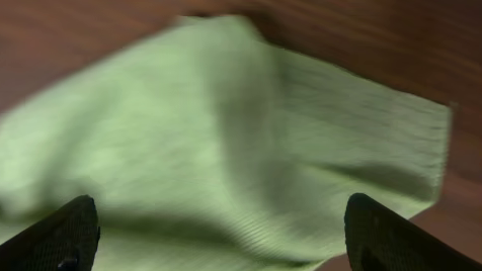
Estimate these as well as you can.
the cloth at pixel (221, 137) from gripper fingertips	103 millimeters
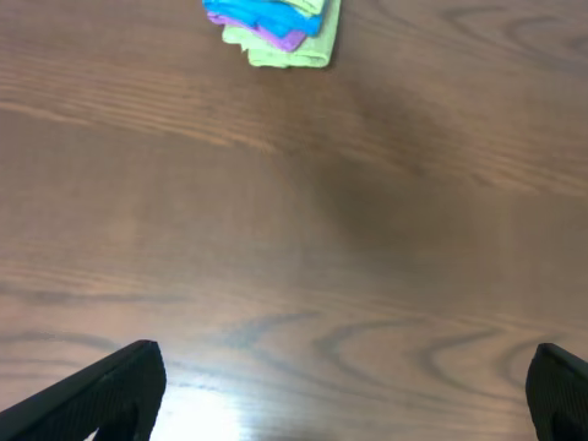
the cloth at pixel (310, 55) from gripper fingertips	438 millimeters
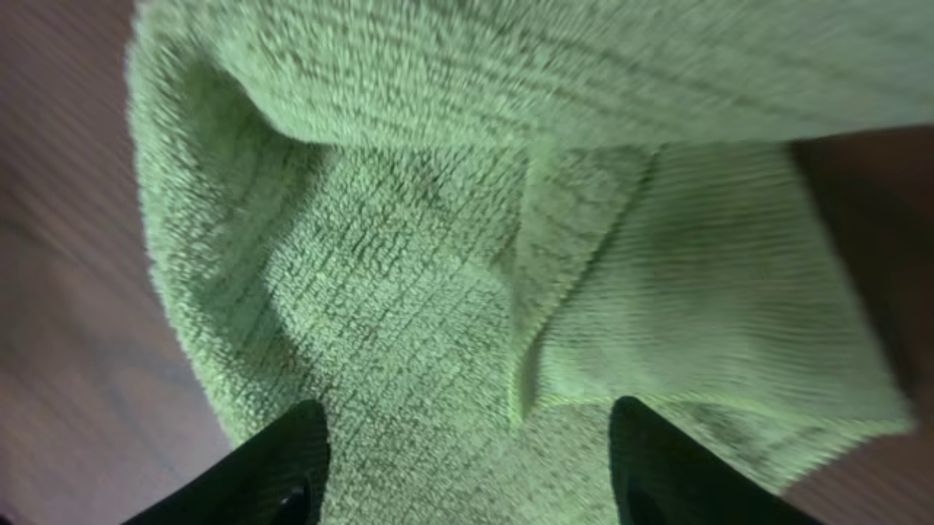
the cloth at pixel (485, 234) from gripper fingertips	51 millimeters
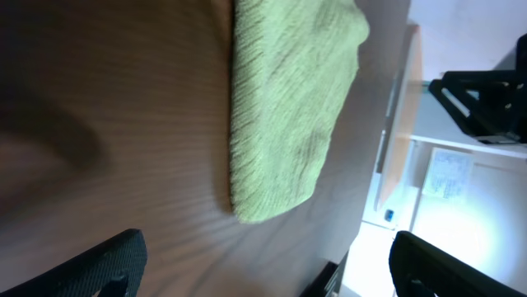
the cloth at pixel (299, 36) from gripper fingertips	186 millimeters
